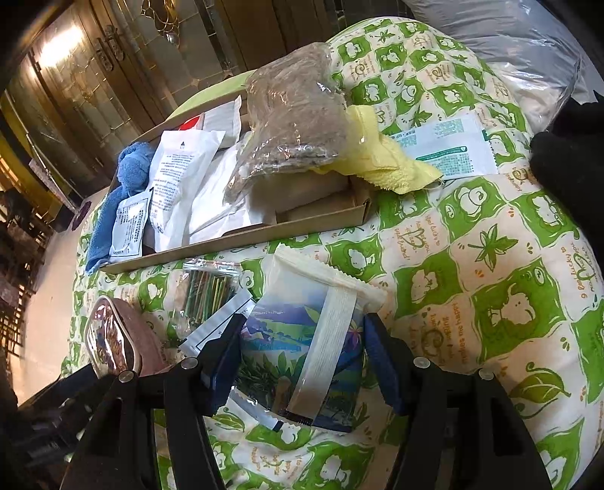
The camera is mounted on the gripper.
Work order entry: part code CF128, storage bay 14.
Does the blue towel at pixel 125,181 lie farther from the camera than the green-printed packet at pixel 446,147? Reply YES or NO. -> YES
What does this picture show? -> A black two-fingered gripper is at a packet with a colorful landscape print, on patterned bedding that also holds a cardboard tray of packets and cloths.
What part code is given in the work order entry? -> The part code is CF128.
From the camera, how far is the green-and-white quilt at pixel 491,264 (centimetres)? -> 9.1 cm
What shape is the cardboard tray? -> The cardboard tray is rectangular.
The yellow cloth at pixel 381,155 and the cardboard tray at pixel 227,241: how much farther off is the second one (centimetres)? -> 3.8 cm
